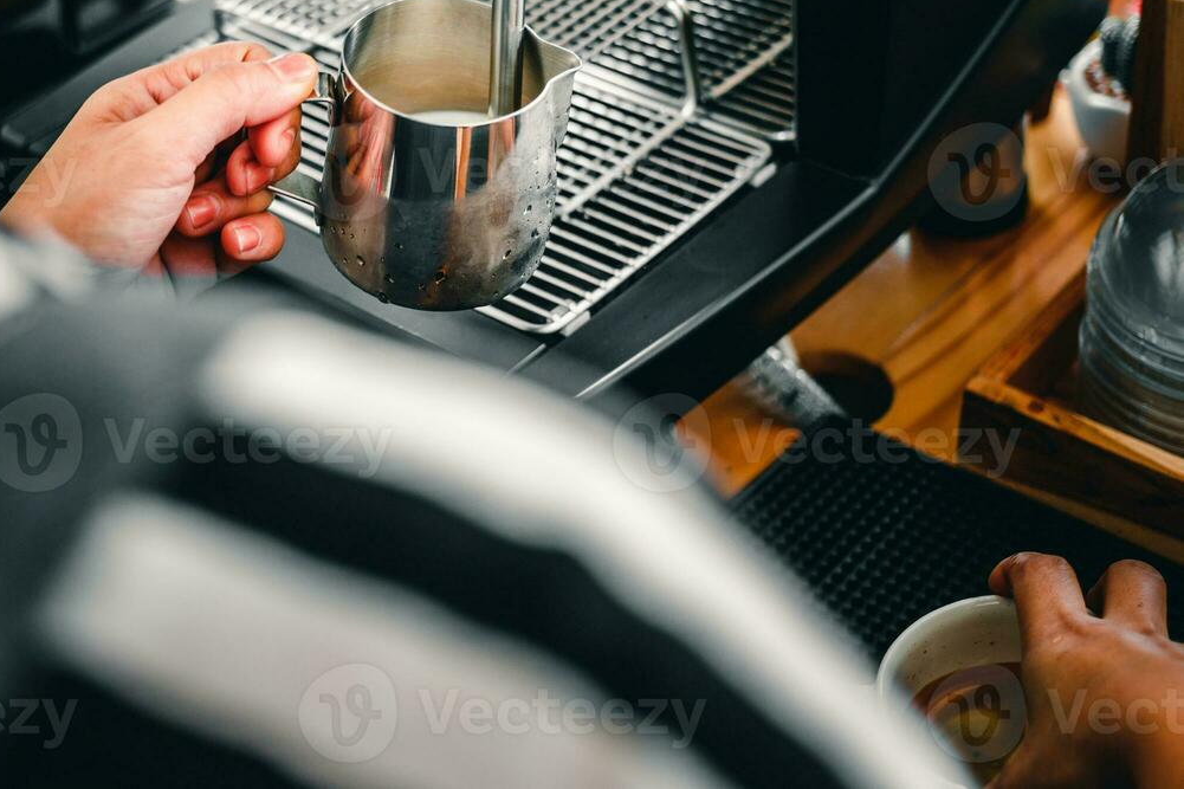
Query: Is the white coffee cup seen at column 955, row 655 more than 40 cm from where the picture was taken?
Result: Yes.
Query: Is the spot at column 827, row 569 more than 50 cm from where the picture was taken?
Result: Yes.
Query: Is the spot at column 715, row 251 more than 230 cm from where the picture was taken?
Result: No.
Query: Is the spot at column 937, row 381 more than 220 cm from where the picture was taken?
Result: No.
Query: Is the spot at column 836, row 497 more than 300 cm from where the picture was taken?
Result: No.
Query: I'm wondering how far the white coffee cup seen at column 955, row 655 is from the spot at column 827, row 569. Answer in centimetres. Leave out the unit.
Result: 11.2
